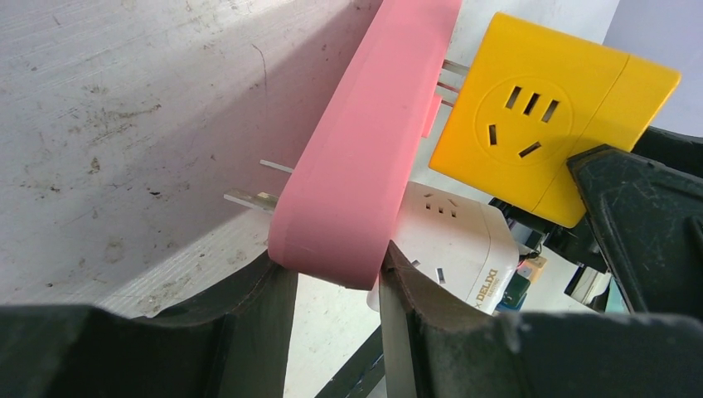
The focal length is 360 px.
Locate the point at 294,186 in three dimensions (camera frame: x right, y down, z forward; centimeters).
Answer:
(-1.5, -0.4, 9.5)

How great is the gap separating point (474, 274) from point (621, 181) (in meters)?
0.069

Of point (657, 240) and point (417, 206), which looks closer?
point (657, 240)

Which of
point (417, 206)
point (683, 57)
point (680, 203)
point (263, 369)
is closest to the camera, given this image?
point (263, 369)

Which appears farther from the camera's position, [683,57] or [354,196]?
[683,57]

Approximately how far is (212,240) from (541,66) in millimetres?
141

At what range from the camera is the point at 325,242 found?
0.094m

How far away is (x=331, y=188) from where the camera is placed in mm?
96

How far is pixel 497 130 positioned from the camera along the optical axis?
0.412 ft

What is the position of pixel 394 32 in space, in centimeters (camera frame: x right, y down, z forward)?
(1.5, -5.8, 12.2)

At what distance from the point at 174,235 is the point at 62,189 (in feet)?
0.137

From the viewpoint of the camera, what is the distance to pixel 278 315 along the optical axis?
0.335 ft

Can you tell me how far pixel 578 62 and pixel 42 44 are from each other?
14.9 cm

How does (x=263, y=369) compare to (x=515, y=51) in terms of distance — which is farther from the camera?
(x=515, y=51)

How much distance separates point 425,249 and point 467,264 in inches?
0.76

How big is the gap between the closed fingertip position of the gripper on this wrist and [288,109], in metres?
0.060

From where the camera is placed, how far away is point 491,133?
127mm

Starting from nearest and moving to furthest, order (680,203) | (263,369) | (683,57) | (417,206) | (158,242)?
(263,369) → (680,203) → (158,242) → (417,206) → (683,57)

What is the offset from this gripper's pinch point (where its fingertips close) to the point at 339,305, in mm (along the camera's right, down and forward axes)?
(-3, 61, 125)

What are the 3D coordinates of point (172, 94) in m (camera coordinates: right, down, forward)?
(-0.057, -0.035, 0.114)

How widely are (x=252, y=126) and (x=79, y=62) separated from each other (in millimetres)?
59

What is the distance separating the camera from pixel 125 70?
102 mm

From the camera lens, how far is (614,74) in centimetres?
10.9

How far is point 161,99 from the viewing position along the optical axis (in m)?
0.113

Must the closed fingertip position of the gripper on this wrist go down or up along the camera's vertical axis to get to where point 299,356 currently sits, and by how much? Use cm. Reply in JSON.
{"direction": "down", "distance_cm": 9.6}

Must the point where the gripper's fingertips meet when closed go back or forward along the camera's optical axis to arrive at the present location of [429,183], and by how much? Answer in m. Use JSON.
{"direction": "forward", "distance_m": 0.151}

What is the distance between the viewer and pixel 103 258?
0.122 m
